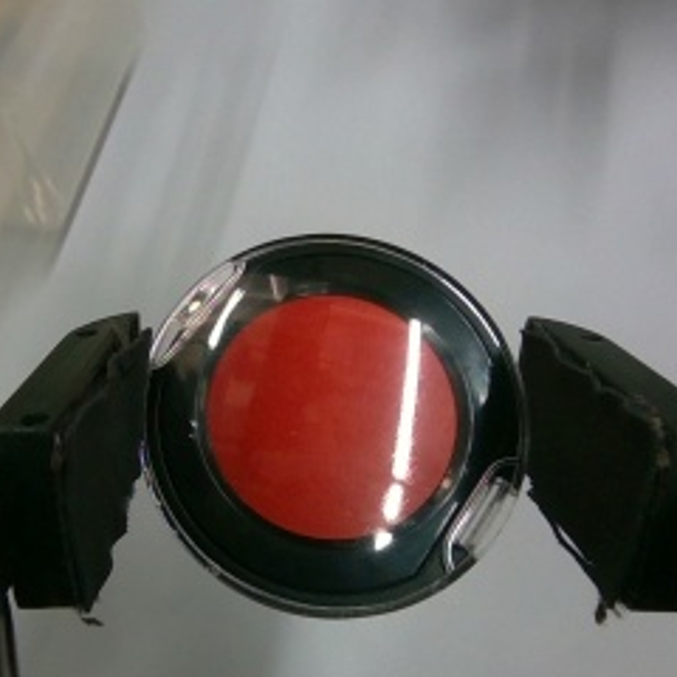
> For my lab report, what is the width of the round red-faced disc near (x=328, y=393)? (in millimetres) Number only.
34
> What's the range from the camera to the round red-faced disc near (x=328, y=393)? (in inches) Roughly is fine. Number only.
3
